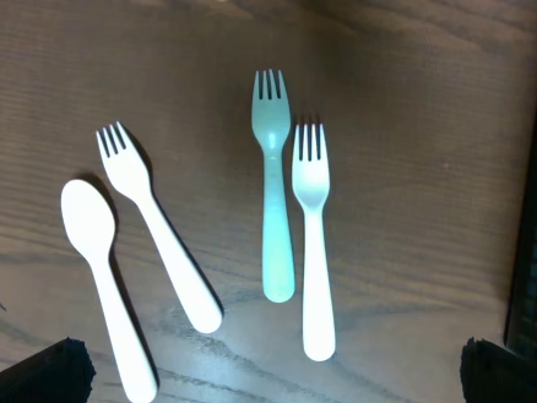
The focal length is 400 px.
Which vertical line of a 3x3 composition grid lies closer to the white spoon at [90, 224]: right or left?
left
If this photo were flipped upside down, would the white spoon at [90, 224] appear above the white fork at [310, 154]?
yes
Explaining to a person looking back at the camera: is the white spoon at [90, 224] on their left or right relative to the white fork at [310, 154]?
right
